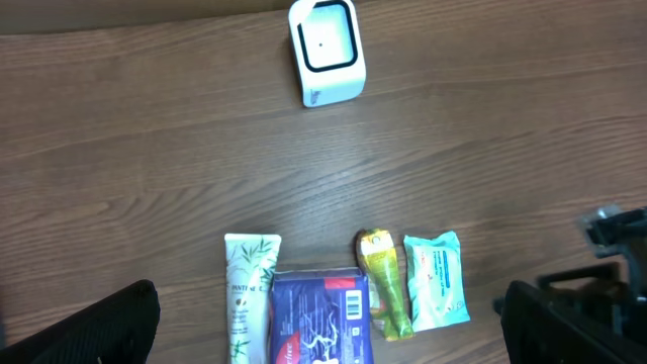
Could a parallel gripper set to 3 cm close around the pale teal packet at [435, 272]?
No.

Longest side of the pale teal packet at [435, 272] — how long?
About 11.5 cm.

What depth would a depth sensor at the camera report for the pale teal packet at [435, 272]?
About 43.5 cm.

